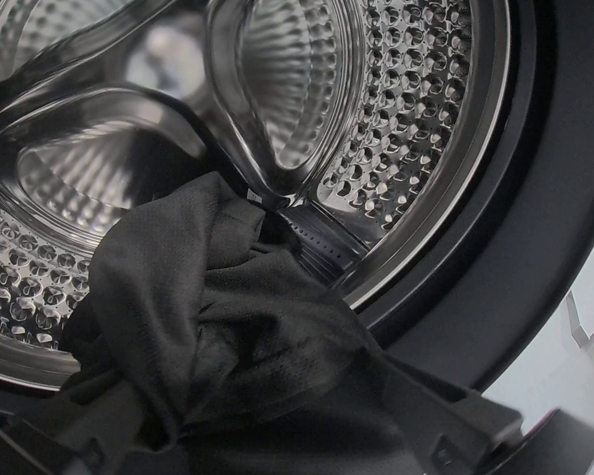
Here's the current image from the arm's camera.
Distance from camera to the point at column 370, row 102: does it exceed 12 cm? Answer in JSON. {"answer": true}
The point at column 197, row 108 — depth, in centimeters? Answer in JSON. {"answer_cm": 19.1}
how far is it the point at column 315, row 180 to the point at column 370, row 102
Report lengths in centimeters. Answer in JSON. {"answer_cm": 14.2}
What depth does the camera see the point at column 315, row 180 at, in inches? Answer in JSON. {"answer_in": 13.2}
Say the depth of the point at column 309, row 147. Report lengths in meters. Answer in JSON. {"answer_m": 0.316}
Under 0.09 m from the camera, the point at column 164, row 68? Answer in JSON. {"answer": false}
